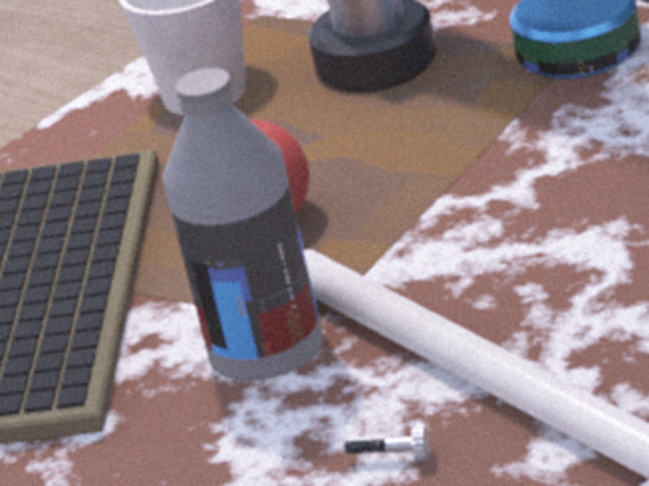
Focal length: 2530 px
depth check: the bottle at (239, 237) vs the spot at pixel (401, 26), which is farther
The spot at pixel (401, 26)
how far away is the bottle at (239, 237) from the spot at pixel (572, 387)
Give it in m.
0.20 m
Say which is nearer to the lens: the spot at pixel (96, 179) or the hammer at (574, 411).
The hammer at (574, 411)
Please tell me the depth of the cup at (187, 22) as seen from the camera. Give it in m.
1.68 m
what depth is the spot at pixel (155, 360) at
Give it in m.
1.48 m
Estimate the real-world distance between the hammer at (574, 411) and the cup at (187, 22). Give it in m.
0.48 m
Compare the depth of the spot at pixel (159, 60) and the spot at pixel (183, 159); which is closer to the camera?
The spot at pixel (183, 159)
depth of the spot at pixel (572, 387)
Give it in m.
1.34 m
